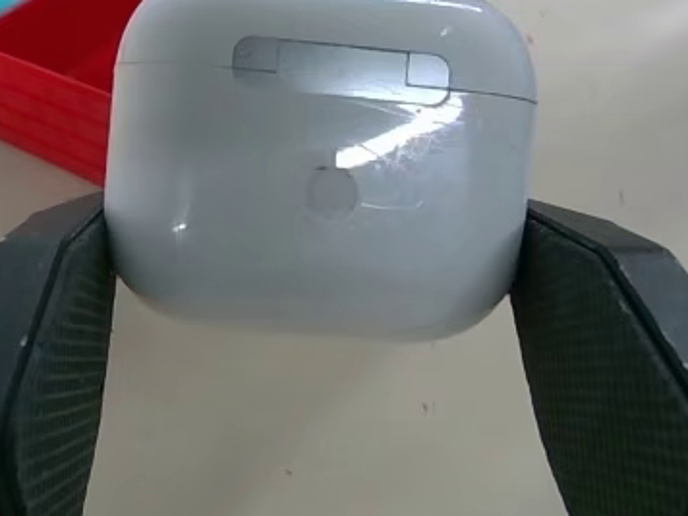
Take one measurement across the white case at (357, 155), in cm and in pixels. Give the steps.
True span ≈ 5.2 cm
Edges: (110, 133), (526, 171)
Span in pixels = √((526 − 110)² + (171 − 133)²) = 418 px
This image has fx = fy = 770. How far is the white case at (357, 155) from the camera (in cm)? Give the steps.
Depth = focal length × true span / span in pixels = 770 × 5.2 / 418 = 9.6 cm
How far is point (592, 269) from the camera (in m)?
0.078
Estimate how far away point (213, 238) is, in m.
0.093
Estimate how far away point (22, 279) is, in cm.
7.6
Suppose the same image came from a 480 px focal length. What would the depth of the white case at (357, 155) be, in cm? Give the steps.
Depth = focal length × true span / span in pixels = 480 × 5.2 / 418 = 6.0 cm
